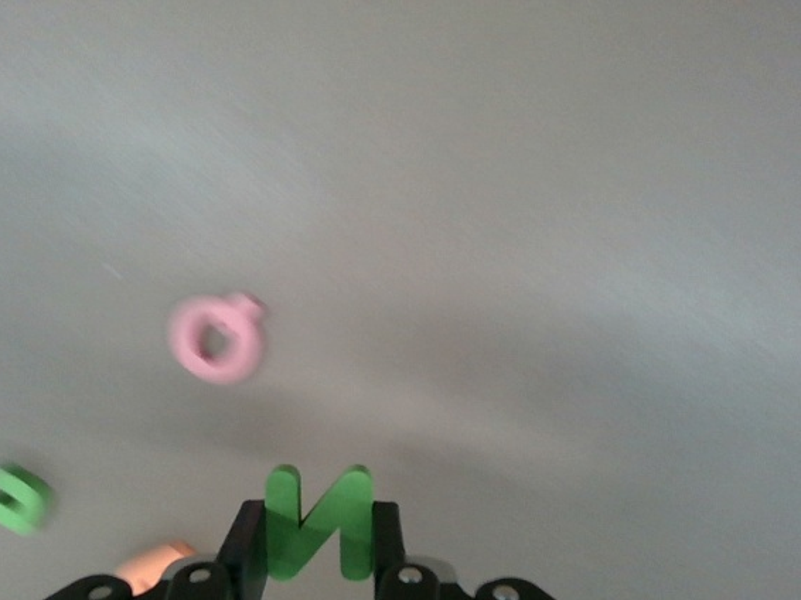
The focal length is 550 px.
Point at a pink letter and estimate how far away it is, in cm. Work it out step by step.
Position in the image: (217, 336)
Endpoints: (169, 338), (263, 338)
Size in the image = 263 − 169 = 94 px
Real size ≈ 3.8 cm
Distance = focal length × real size / size in the image = 550 × 3.8 / 94 = 22.2 cm
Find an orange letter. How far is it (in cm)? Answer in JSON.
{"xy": [152, 561], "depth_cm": 23.8}
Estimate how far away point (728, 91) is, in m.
0.204
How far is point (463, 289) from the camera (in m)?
0.220
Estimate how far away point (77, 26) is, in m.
0.211
